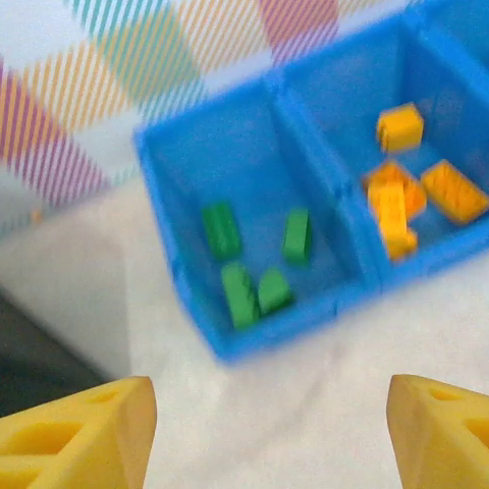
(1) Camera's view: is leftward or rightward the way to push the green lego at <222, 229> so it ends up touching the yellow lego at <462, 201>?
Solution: rightward
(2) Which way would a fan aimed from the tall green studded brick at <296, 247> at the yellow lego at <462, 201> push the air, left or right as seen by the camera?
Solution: right
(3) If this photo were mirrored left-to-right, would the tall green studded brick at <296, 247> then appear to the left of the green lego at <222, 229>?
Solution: yes
